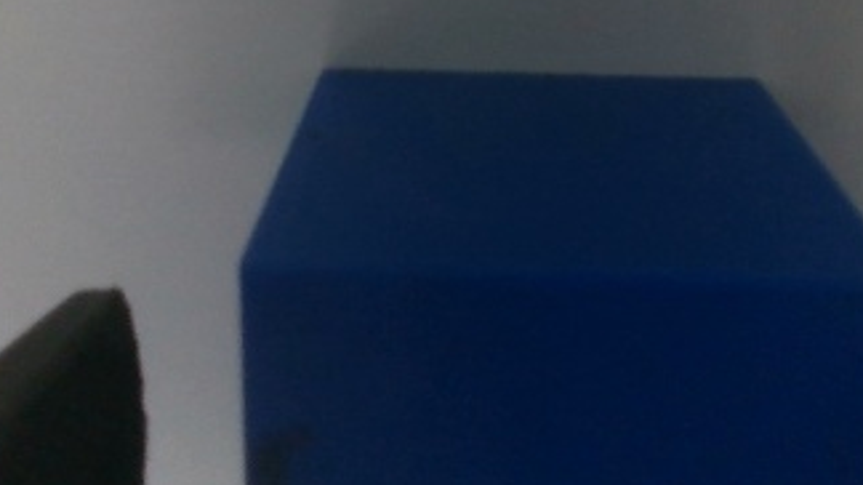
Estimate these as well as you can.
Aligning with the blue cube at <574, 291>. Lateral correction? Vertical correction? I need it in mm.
right: 5 millimetres / up: 17 millimetres
